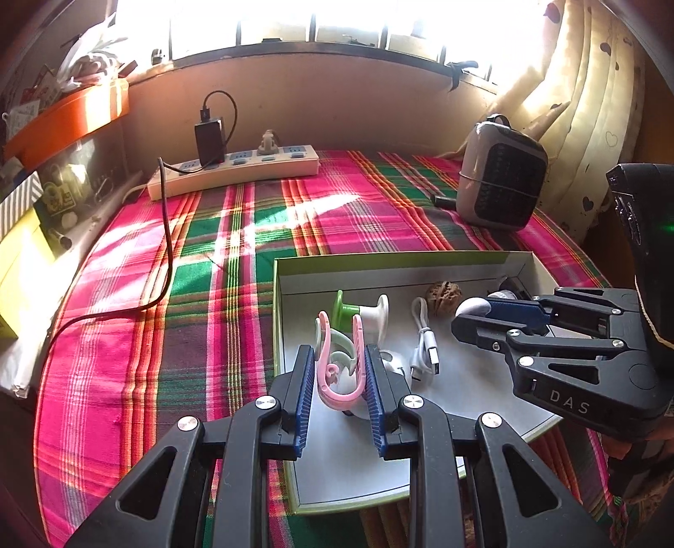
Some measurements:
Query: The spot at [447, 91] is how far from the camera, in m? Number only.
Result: 0.404
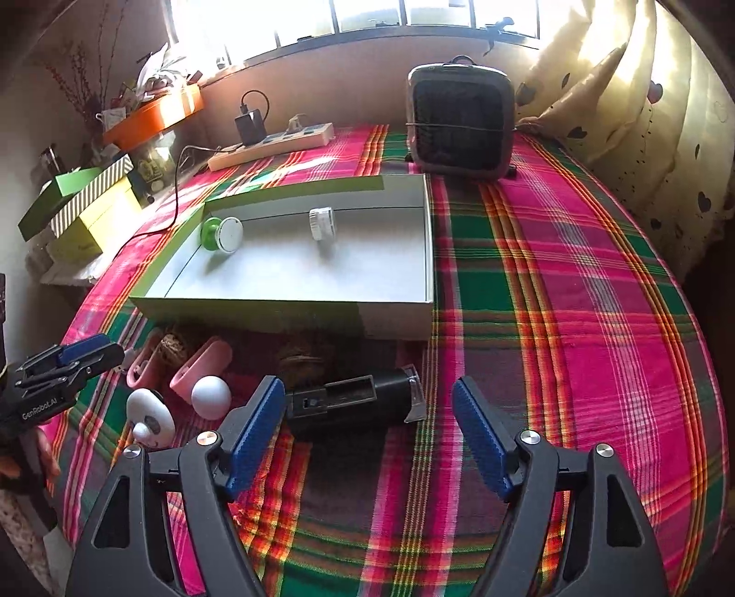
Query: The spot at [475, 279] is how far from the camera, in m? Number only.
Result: 0.188
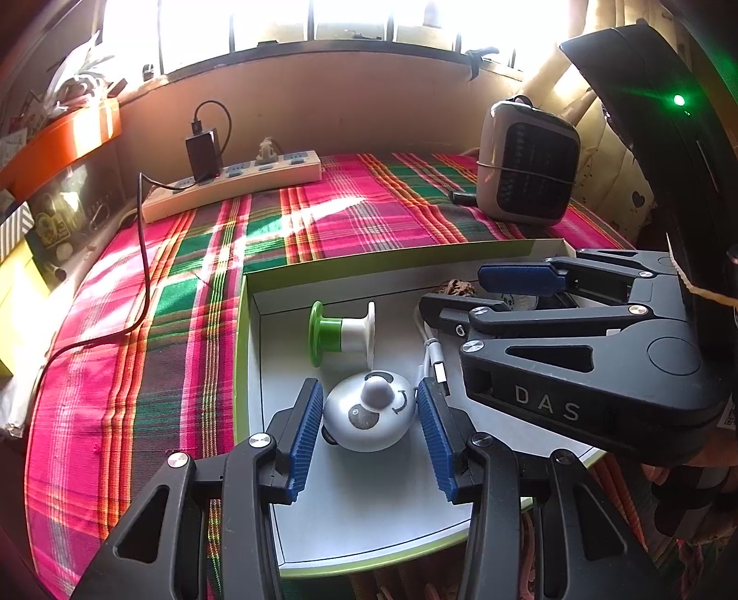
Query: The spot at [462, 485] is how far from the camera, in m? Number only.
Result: 0.063
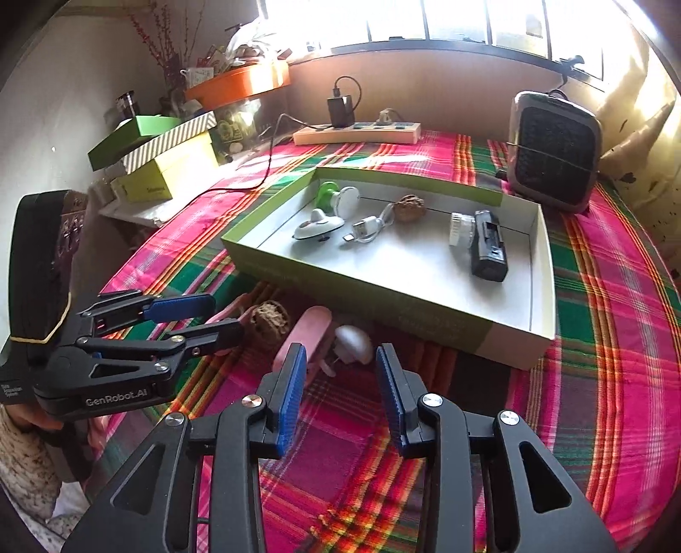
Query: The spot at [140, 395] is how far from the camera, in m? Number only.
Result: 0.085
